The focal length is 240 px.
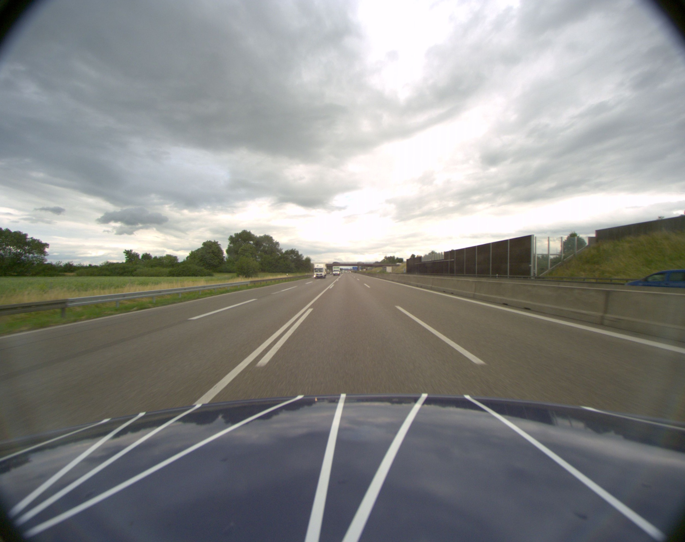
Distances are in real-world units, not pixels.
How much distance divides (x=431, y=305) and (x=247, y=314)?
309 inches

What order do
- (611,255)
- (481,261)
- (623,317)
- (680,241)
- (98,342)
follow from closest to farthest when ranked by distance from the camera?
(623,317)
(98,342)
(680,241)
(611,255)
(481,261)

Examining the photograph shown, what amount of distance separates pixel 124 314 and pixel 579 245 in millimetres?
55236

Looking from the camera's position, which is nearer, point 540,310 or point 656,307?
point 656,307

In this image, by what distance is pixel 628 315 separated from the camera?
18.0ft

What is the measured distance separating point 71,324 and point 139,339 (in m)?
4.40

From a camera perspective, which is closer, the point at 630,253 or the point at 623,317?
the point at 623,317

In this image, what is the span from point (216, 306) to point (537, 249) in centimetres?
4455

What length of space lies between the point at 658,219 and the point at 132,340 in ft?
170

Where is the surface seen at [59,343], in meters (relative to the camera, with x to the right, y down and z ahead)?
(-7.19, 1.77, 6.09)

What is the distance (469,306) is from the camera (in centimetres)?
1043

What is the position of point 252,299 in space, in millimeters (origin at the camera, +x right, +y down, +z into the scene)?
(-5706, 1604, 15016)

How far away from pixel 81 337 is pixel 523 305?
1386cm

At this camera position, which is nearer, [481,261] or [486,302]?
[486,302]

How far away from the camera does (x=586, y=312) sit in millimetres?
6466

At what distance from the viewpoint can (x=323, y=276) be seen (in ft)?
173

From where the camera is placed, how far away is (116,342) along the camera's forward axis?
6.12 m

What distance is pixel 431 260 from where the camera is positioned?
77.2m

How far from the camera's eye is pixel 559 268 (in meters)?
36.0

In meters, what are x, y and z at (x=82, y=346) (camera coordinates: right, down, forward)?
(-6.37, 1.76, 5.87)

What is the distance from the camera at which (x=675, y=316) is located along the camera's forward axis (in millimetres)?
4706

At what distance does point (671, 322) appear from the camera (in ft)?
15.5

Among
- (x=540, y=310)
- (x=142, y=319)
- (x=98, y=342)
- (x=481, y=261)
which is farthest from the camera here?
(x=481, y=261)
